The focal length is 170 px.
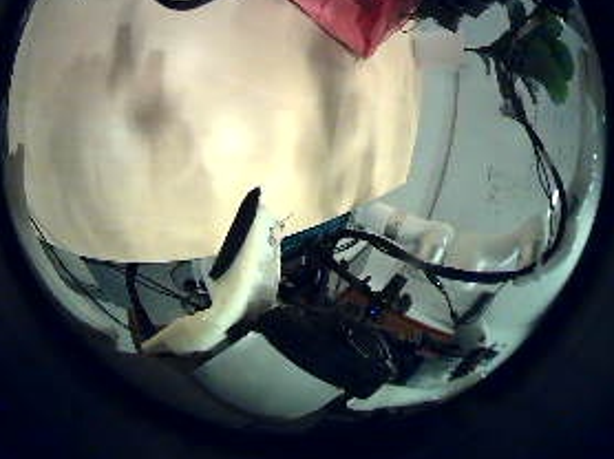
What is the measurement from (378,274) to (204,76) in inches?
74.90

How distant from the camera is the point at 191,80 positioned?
9.8 centimetres

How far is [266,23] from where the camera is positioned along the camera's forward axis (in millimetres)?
85

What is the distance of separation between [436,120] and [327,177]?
1100 mm

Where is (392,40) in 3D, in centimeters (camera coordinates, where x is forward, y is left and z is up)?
(21.7, -26.0, 46.2)

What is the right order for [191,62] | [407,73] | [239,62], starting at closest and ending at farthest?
[191,62]
[239,62]
[407,73]

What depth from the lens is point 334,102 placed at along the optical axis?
227 millimetres

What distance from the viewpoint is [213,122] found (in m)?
0.14

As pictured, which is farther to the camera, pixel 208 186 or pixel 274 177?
pixel 274 177

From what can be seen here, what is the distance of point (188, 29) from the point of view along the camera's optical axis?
0.06m

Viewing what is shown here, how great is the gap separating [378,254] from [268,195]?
1553 millimetres

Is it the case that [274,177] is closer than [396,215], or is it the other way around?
[274,177]

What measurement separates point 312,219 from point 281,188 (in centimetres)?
12.4

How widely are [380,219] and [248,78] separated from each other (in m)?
0.51

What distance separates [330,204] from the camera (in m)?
0.38

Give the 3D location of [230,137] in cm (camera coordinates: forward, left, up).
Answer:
(16.6, 9.2, 9.8)

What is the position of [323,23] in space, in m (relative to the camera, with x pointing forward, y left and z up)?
(0.107, -0.029, 0.277)

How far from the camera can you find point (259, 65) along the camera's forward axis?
0.12 metres

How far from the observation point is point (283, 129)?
20.1cm

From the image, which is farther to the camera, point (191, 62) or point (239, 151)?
point (239, 151)

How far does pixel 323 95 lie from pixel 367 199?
37.1 cm

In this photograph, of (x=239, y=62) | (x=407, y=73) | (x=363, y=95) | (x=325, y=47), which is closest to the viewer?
(x=239, y=62)

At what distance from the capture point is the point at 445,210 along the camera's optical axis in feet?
3.43
